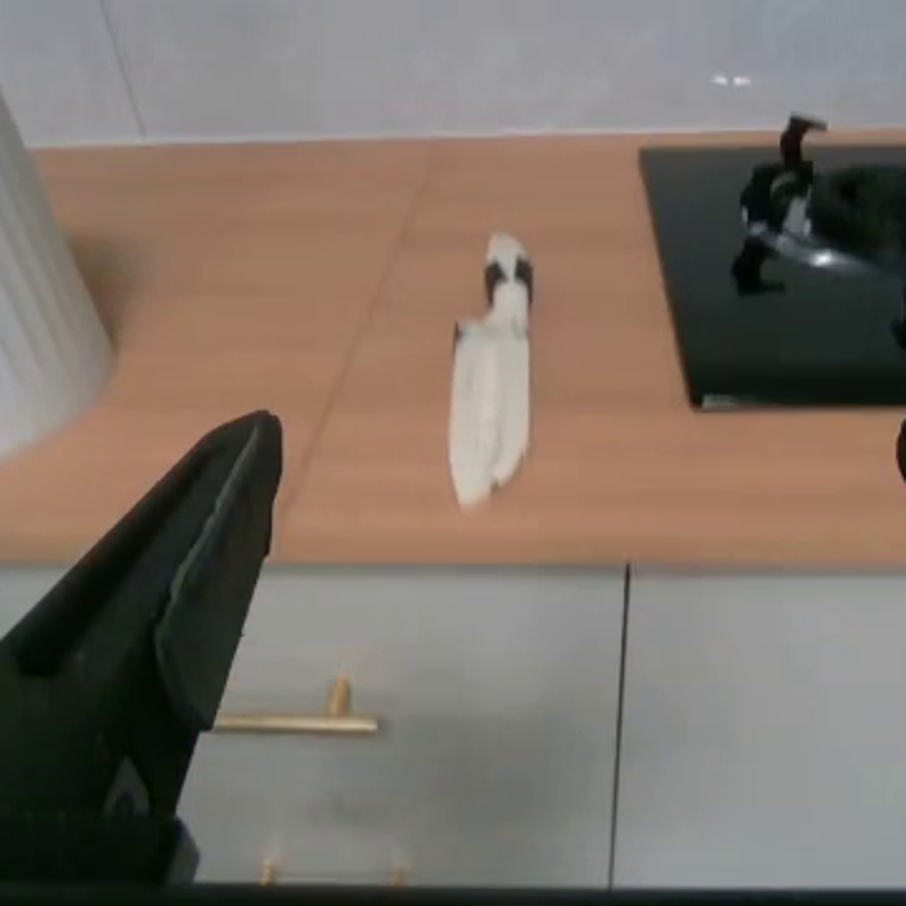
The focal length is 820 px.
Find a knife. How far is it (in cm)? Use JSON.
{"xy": [492, 401], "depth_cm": 39.2}
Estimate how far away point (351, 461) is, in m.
0.376
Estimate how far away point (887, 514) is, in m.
0.358
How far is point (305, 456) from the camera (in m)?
0.381
